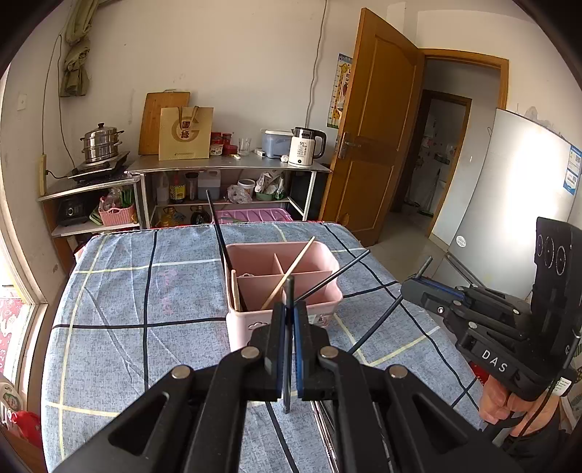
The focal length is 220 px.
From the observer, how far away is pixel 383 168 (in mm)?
1571

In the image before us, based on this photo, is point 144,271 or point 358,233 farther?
point 358,233

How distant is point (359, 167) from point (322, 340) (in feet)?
5.15

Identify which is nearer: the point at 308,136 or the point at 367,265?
the point at 367,265

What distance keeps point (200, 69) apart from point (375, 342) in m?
1.68

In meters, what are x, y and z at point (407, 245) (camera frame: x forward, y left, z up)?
(2.304, -1.375, 0.060)

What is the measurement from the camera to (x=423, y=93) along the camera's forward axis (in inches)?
83.84

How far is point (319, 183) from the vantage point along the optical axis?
55.73 inches

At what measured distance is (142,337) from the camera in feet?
0.92

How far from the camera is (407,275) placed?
178.3 centimetres

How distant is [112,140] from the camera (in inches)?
33.69

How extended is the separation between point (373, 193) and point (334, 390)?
1.81 metres

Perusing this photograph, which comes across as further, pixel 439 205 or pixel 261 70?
pixel 439 205

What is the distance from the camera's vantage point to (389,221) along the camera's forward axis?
2.74m

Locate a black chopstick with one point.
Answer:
(288, 309)

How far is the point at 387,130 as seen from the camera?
135.9 cm

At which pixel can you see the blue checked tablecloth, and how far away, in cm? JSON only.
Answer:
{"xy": [120, 291], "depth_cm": 33.6}

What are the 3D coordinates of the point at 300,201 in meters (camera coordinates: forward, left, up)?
(1.550, -0.091, 0.344)

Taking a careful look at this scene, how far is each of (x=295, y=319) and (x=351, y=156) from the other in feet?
4.82
